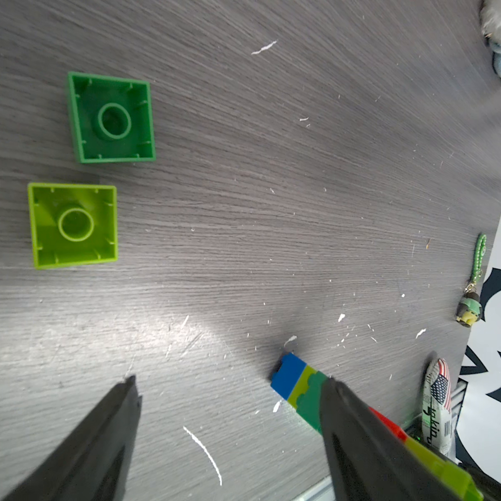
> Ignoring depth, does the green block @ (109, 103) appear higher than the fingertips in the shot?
yes
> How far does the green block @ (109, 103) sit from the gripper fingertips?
12 centimeters
